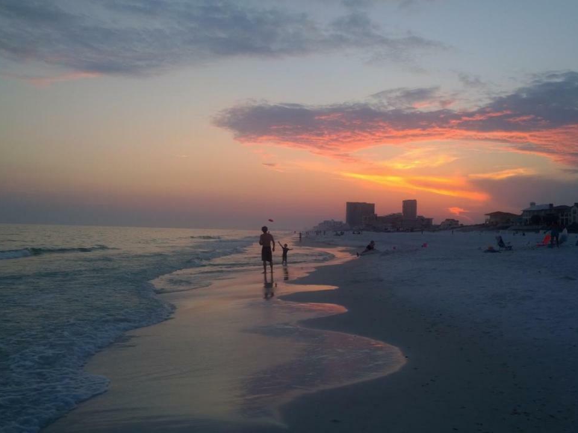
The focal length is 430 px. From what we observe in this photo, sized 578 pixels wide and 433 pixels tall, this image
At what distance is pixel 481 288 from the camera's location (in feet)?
37.6

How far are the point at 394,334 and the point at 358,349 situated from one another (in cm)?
125

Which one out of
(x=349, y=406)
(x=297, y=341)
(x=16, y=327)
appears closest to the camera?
(x=349, y=406)

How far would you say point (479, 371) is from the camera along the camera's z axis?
5741 mm

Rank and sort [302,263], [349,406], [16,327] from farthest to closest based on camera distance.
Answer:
1. [302,263]
2. [16,327]
3. [349,406]

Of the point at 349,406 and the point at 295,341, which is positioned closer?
the point at 349,406

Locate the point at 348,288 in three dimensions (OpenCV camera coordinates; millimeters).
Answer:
(2139, 2561, 15319)

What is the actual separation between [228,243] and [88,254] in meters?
32.4

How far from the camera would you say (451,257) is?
21730 mm

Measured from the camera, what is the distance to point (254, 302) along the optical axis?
505 inches

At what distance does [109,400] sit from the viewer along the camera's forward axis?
215 inches

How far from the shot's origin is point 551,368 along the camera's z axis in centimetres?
563

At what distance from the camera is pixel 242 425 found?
456cm

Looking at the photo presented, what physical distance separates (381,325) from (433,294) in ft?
10.8

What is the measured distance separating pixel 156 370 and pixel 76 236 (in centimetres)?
8200

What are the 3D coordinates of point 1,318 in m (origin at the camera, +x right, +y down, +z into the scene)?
(-6.85, 2.44, 10.62)

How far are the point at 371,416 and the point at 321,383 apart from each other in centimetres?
121

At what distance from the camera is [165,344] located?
26.8 feet

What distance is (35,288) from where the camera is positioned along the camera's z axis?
52.3 feet

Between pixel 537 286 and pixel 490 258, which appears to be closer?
pixel 537 286

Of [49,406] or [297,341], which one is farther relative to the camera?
[297,341]

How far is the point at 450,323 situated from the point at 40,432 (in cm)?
708

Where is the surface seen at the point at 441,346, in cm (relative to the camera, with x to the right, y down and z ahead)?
(255, 217, 713)
